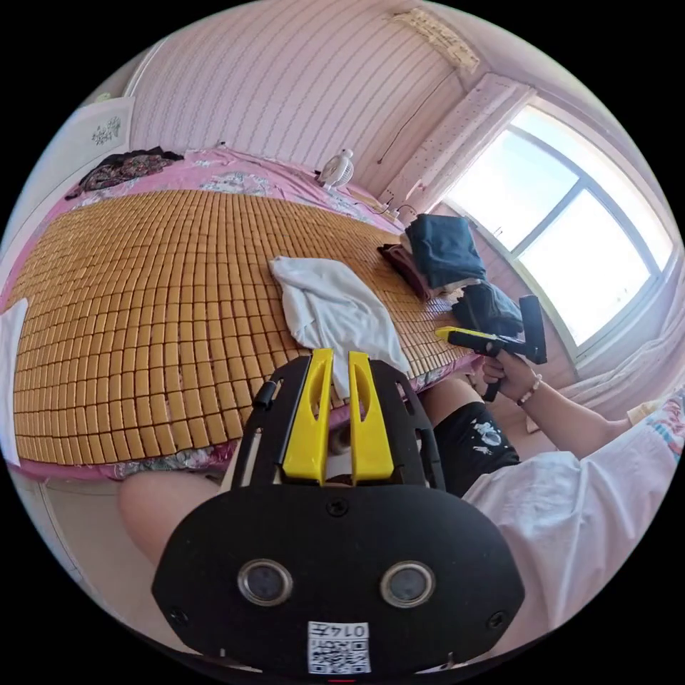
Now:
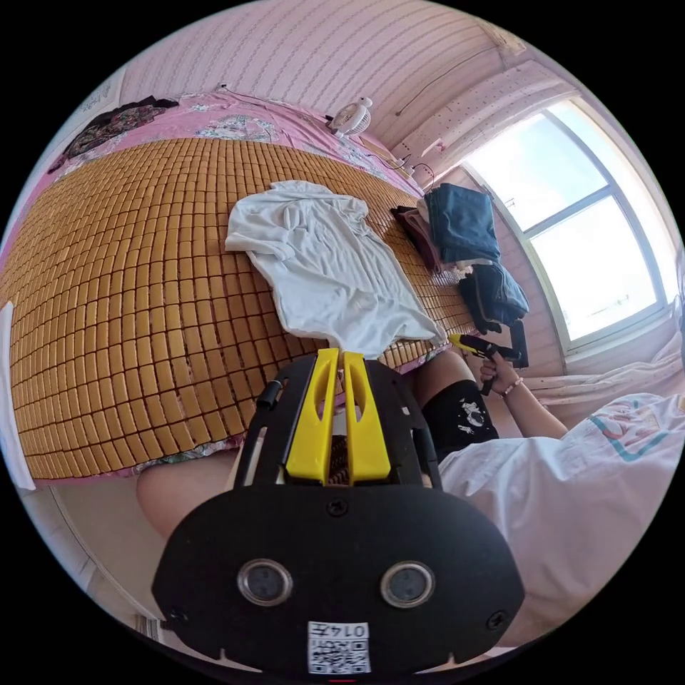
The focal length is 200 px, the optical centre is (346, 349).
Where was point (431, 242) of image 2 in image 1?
[417, 271]
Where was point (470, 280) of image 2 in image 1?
[462, 303]
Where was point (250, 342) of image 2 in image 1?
[240, 358]
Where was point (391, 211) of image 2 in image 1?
[377, 249]
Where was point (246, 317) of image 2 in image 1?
[237, 337]
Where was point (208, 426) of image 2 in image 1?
[191, 430]
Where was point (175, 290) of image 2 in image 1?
[175, 311]
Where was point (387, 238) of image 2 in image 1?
[375, 273]
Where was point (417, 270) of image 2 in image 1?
[406, 299]
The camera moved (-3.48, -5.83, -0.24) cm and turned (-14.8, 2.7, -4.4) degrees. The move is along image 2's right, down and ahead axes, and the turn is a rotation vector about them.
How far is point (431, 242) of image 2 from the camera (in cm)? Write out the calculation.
Match in image 1: (417, 271)
Lens distortion: too large to triangulate
Estimated depth ≈ 56.2 cm
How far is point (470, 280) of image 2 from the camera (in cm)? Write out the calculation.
Match in image 1: (462, 303)
Lens distortion: too large to triangulate
Estimated depth ≈ 68.3 cm
